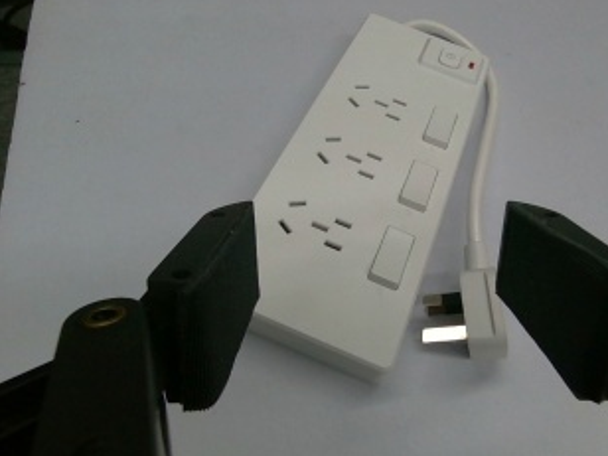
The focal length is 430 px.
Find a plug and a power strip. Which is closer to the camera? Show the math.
Plug: pixel (474, 303), depth ≈ 18.1 cm
Power strip: pixel (356, 188), depth ≈ 20.9 cm
Depths: 18.1 < 20.9
Closer to the camera: plug
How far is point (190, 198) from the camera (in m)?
0.22
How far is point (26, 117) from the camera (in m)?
0.23
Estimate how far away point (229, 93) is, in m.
0.26
